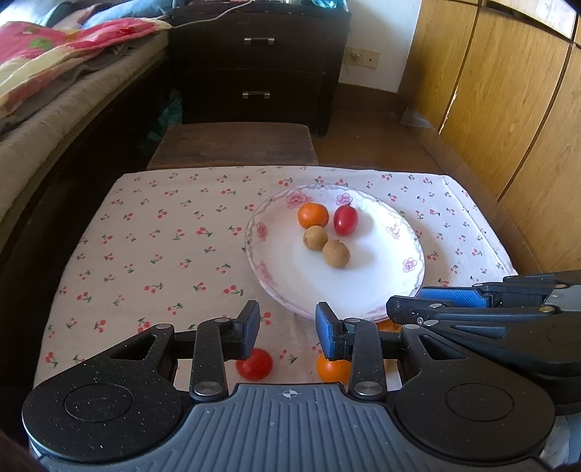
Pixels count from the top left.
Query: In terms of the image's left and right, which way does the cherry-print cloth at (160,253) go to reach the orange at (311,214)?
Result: right
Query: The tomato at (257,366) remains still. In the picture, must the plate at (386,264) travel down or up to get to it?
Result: down
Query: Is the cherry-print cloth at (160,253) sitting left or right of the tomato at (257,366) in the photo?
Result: left
